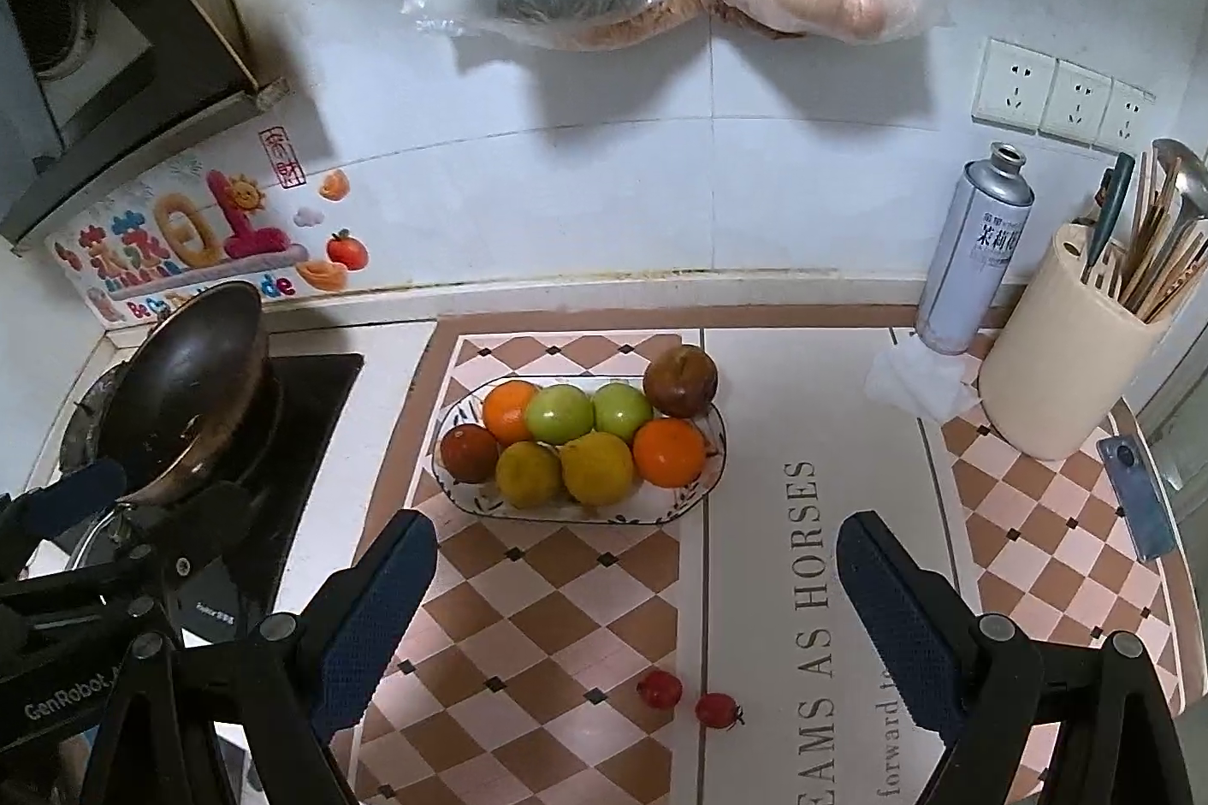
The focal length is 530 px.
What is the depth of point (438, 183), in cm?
49.8
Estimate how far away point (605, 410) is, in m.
0.457
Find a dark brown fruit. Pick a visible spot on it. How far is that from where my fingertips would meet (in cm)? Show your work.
Where the fingertips would meet: pixel (639, 515), depth ≈ 12.9 cm
Dark brown fruit: pixel (683, 376), depth ≈ 43.9 cm
Ahead = object depth - fingertip depth = 43.9 - 12.9 = 31.0 cm
Right of the fingertips ≈ 3.9 cm
Down from the fingertips ≈ -3.0 cm
Total distance = sqrt(ahead^2 + right^2 + down^2) = sqrt(31.0^2 + 3.9^2 + (-3.0)^2) = 31.4 cm
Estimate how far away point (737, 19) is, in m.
0.337
